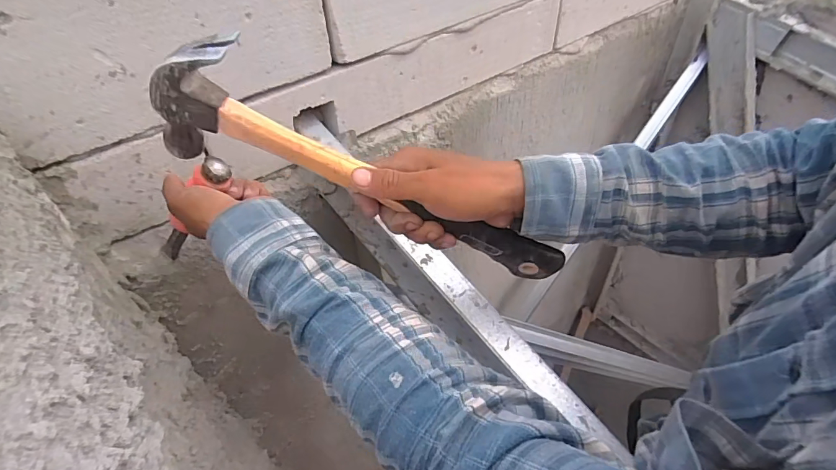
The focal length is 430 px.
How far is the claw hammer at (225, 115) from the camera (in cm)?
31.9
